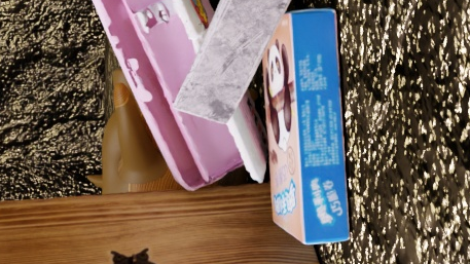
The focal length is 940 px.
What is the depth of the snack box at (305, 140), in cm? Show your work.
Edge pixels: (299, 9), (313, 244)
True size ≈ 16.1 cm
Size in pixels = √((313 - 299)² + (244 - 9)²) = 235 px
Distance from the camera = focal length × true size / size in pixels = 940 × 16.1 / 235 = 64.4 cm
